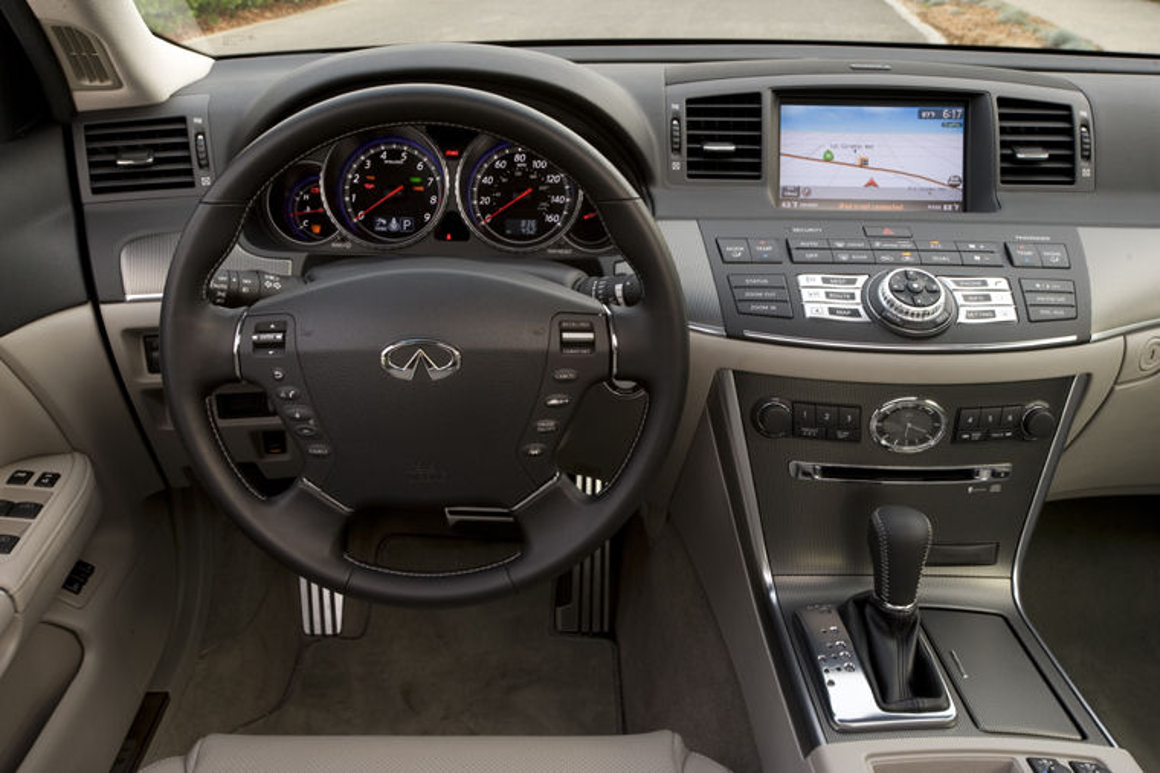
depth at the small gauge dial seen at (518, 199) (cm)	130
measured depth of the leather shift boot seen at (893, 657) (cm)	119
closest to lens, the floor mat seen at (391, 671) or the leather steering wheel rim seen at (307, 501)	leather steering wheel rim
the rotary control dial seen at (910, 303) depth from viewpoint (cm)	124
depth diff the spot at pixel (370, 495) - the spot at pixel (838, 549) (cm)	-17
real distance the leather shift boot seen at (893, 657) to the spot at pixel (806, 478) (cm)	18
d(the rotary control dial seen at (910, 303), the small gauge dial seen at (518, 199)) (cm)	34
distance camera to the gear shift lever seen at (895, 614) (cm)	120
